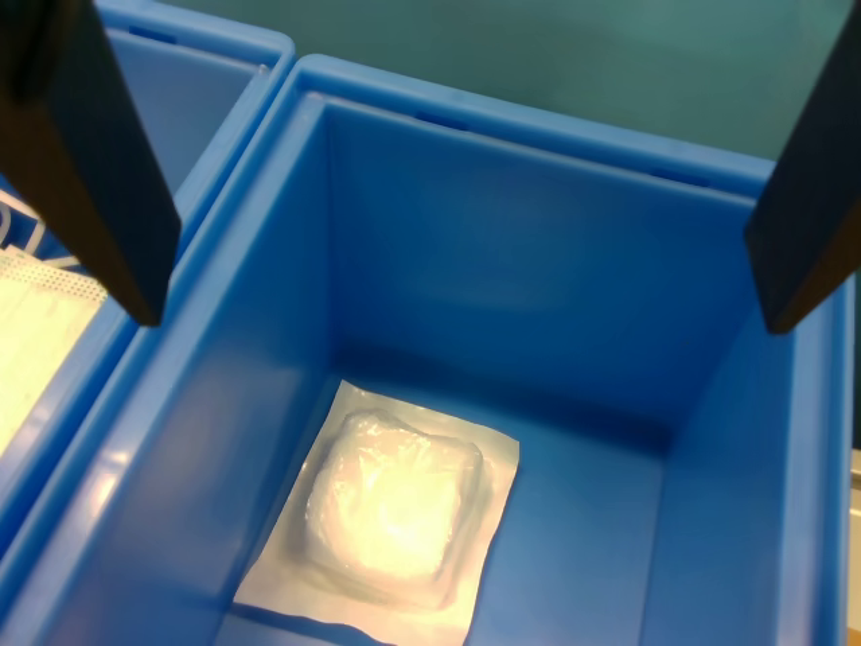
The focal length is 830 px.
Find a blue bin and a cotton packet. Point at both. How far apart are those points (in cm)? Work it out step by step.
Blue bin: at (525, 272), depth ≈ 27.5 cm
Cotton packet: at (378, 545), depth ≈ 26.1 cm
Difference across the image ≈ 9.9 cm
Depth difference = 27.5 - 26.1 = 1.4 cm
Straight-line distance = √(difference across the image² + depth difference²) = √(9.9² + 1.4²) = 10.0 cm
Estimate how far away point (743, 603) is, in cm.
20.0
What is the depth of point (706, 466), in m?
0.26
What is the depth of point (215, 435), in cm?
22.2
